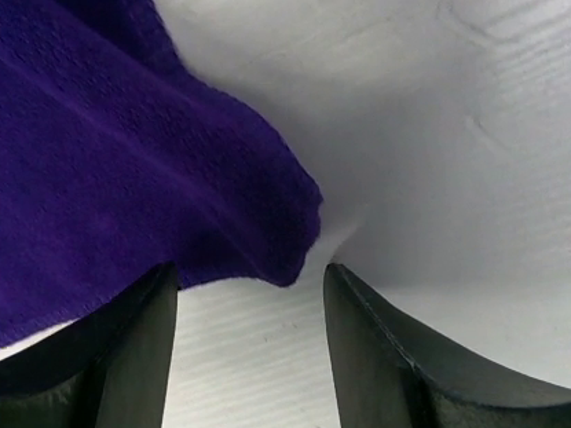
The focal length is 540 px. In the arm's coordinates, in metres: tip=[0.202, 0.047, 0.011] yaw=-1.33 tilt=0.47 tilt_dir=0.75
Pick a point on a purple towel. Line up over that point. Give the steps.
Purple towel: at (18, 149)
Going straight down, the gripper lands at: (250, 274)
Error right in the image ≈ -0.065 m
Error up in the image ≈ 0.032 m
Image right, in the arm's axes = (cos(yaw), sin(yaw)) = (cos(-1.33), sin(-1.33)) = (0.238, -0.971)
Image up, in the arm's axes = (-sin(yaw), cos(yaw)) = (0.971, 0.238)
Move = error right * image right + error up * image up = -0.065 * (0.238, -0.971) + 0.032 * (0.971, 0.238) = (0.016, 0.071) m
New position = tip + move = (0.202, 0.047) + (0.016, 0.071) = (0.218, 0.118) m
Length of the move = sqrt(0.016^2 + 0.071^2) = 0.073 m
Lined up to begin with (within 0.02 m)? 0.073 >= 0.02, so no
